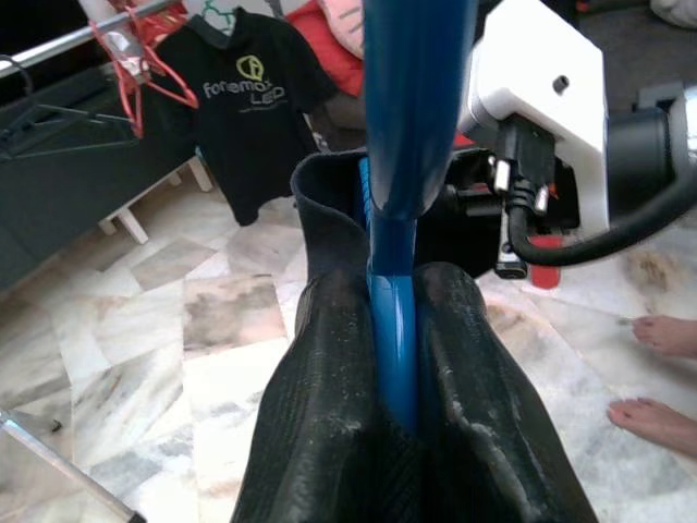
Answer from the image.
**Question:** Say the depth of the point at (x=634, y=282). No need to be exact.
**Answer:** It's about 1096 mm away.

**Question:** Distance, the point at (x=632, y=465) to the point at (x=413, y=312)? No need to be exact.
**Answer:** It comes to 984 mm.

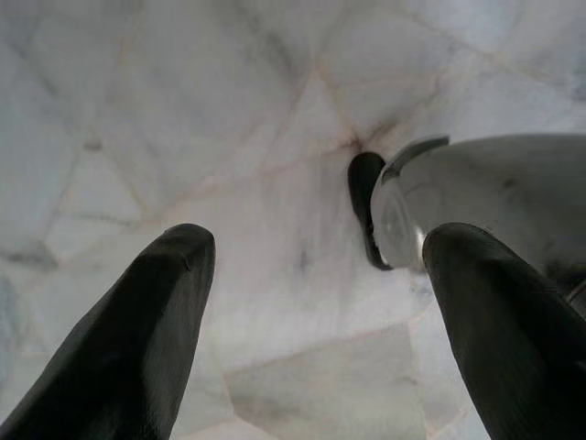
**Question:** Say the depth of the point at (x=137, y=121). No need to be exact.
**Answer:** It's about 627 mm away.

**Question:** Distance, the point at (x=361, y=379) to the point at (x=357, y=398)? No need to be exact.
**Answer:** It comes to 34 mm.

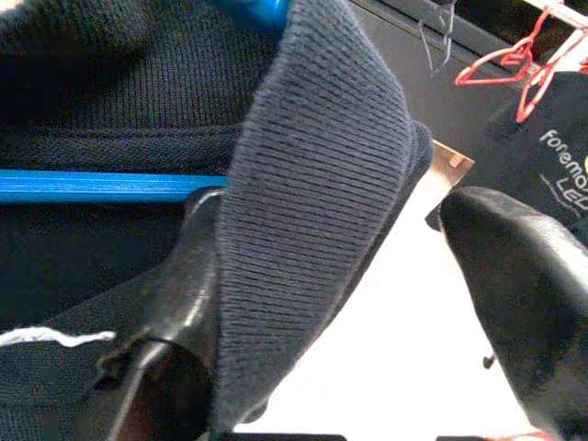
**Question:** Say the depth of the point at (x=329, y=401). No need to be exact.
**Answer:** It's about 838 mm away.

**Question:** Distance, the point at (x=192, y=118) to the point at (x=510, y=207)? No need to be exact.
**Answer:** It comes to 75 mm.

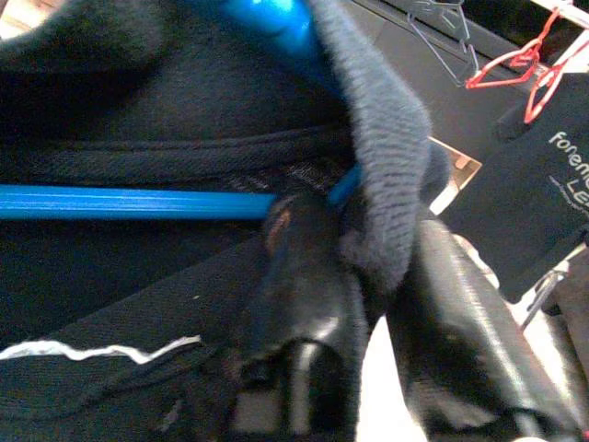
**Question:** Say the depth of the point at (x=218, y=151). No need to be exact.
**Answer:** It's about 98 mm away.

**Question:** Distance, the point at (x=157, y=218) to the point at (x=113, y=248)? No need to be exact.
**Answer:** It comes to 20 mm.

